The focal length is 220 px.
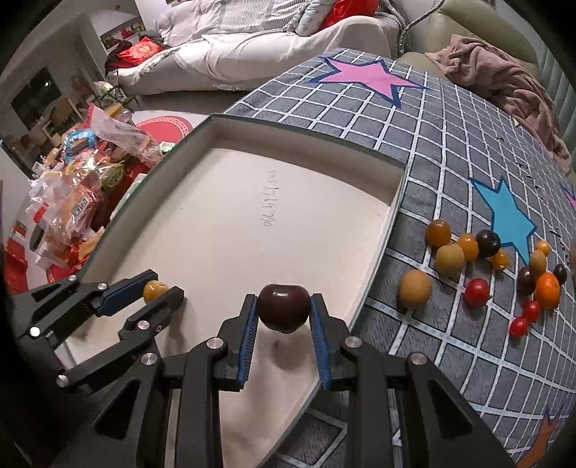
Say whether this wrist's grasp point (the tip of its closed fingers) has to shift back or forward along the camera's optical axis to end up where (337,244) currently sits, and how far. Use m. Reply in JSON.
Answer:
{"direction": "forward", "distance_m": 0.031}

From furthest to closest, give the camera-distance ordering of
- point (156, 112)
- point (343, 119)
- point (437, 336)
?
point (156, 112) → point (343, 119) → point (437, 336)

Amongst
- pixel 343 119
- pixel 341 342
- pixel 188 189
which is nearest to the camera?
pixel 341 342

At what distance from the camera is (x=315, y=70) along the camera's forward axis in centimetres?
30.4

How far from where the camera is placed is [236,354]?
7.2 centimetres

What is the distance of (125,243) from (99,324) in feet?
0.29

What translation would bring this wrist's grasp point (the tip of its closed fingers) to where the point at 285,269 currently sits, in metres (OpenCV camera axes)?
(0.001, -0.020, 0.027)

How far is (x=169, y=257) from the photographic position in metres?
0.17

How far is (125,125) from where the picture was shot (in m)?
0.45

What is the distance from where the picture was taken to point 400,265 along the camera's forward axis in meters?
0.15

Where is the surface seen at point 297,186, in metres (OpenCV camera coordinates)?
(0.012, -0.052, 0.187)

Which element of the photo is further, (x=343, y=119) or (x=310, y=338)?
(x=343, y=119)

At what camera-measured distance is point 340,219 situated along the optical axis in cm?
16.9

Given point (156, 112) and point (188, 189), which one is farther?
point (156, 112)

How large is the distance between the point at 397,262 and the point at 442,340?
71 mm

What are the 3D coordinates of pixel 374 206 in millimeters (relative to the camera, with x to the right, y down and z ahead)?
(76, -33, 171)

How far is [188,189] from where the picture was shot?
203 millimetres

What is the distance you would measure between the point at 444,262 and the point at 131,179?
65.1cm

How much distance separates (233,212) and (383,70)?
16.72 inches

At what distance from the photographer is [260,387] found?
0.12 meters

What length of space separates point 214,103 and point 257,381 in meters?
1.67

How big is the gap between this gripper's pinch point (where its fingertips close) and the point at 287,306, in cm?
2.1

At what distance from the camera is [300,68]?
0.31 meters

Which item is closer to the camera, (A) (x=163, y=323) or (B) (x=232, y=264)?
(A) (x=163, y=323)

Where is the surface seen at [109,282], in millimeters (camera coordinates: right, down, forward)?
(-169, 36, 167)

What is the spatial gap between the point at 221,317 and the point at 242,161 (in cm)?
14.9

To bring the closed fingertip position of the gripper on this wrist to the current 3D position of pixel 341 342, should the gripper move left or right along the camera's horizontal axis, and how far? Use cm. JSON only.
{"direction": "right", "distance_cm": 2.1}
